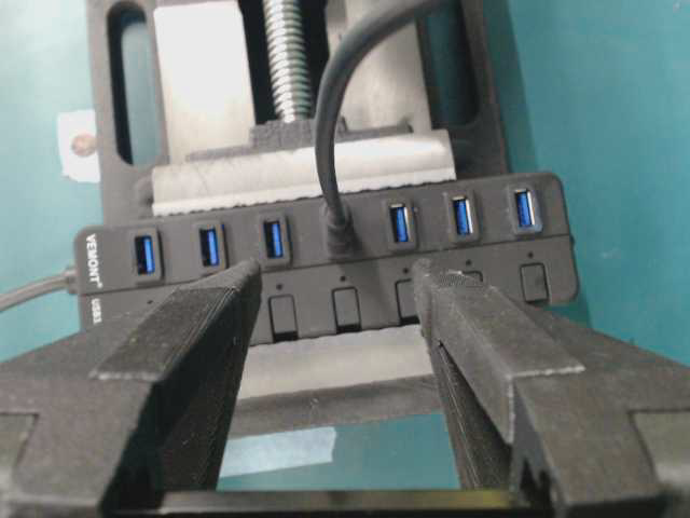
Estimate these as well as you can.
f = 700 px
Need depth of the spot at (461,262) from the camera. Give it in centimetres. 22.9 centimetres
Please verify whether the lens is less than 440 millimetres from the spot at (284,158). yes
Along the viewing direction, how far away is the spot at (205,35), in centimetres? 26.5 centimetres
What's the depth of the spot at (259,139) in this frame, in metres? 0.239 metres
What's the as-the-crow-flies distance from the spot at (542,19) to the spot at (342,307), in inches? 6.3 inches
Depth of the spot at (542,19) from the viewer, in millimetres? 295 millimetres
